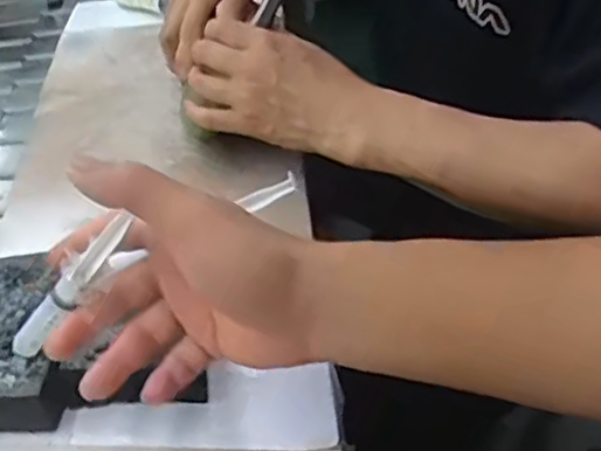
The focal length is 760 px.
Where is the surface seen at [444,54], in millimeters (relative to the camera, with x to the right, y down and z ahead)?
(132, -158, 737)

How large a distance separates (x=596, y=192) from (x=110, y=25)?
0.59 metres

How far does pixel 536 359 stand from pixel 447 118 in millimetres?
235

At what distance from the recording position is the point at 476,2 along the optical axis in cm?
67.7

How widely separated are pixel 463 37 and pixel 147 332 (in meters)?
0.44

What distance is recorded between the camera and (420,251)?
366 millimetres

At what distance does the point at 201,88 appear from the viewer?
2.022 ft

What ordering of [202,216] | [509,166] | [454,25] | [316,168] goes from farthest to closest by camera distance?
[454,25]
[316,168]
[509,166]
[202,216]

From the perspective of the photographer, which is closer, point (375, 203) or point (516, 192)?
point (516, 192)

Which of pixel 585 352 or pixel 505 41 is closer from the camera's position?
pixel 585 352

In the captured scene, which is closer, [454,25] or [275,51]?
[275,51]

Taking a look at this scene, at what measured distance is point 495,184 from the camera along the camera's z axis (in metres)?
0.56

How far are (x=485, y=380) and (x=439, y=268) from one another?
6.1 cm

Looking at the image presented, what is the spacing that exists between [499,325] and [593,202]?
211 millimetres

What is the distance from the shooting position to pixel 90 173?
1.093 feet

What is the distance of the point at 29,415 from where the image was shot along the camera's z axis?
43.5 centimetres

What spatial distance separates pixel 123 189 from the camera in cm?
33.4

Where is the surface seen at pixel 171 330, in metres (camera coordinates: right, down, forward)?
(-0.071, 0.058, 0.414)

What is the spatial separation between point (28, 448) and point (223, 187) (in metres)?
0.27

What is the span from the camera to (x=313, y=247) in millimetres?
356

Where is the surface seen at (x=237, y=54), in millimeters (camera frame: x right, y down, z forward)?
(-49, -132, 595)

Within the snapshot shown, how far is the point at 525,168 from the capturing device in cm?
54.4

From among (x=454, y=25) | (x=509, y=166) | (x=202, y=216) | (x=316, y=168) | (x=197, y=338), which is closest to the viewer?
(x=202, y=216)
